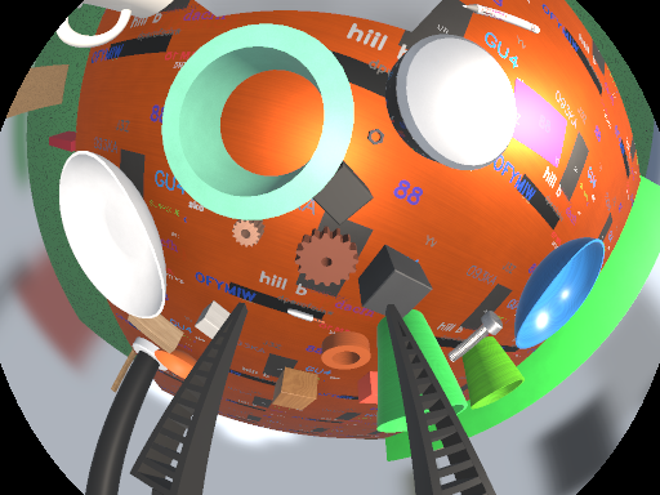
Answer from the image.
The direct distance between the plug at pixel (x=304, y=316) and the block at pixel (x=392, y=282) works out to 102mm.
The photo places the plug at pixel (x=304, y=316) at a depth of 206mm.
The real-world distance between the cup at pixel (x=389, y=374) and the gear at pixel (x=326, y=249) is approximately 115mm.
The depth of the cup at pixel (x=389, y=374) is 153mm.
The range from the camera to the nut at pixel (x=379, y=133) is 123mm.
